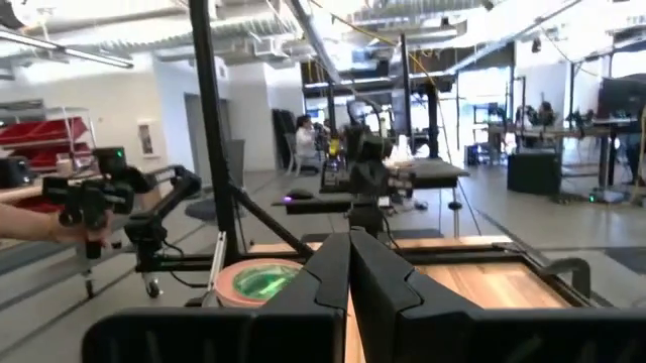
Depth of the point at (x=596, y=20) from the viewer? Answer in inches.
It's roughly 199.9 in from the lens.
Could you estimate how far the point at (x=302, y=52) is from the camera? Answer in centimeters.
About 558.1 cm.
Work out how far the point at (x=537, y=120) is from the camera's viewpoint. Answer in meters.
It's roughly 5.218 m from the lens.
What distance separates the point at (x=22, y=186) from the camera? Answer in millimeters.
1739 mm from the camera.
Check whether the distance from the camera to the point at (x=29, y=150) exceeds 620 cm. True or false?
False
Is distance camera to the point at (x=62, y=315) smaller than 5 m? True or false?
True
